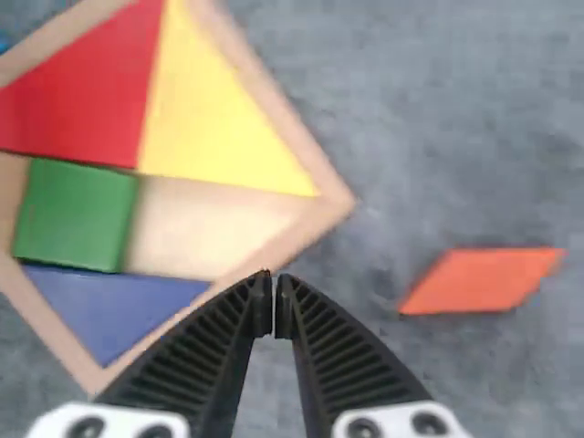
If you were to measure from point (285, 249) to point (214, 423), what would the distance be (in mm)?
82

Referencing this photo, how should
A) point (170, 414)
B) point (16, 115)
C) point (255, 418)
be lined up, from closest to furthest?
point (170, 414), point (16, 115), point (255, 418)

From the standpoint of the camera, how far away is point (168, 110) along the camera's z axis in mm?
150

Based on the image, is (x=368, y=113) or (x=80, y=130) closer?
(x=80, y=130)

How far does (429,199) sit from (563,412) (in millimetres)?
114

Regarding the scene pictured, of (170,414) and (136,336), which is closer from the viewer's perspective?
(170,414)

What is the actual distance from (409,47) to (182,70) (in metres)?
0.092

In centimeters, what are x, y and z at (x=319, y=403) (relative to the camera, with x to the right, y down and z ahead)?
(0.4, 3.6, 8.2)

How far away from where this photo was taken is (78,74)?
0.479 feet

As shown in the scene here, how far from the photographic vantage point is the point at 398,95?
17.1 centimetres

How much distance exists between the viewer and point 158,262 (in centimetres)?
16.0

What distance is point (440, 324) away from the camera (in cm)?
17.5

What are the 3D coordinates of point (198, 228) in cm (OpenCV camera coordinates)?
(-4.0, 0.4, 16.1)

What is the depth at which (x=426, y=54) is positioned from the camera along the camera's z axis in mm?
172

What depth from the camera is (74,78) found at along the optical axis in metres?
0.146

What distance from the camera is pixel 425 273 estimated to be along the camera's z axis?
0.174 m

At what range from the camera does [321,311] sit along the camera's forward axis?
113 millimetres

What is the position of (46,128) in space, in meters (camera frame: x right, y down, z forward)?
(-0.090, -0.032, 0.145)

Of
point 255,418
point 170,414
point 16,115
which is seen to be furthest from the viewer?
point 255,418

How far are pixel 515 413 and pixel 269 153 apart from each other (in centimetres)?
15.4

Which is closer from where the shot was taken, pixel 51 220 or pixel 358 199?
pixel 51 220

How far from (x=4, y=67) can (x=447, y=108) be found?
0.553 feet

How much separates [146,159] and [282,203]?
0.053 metres
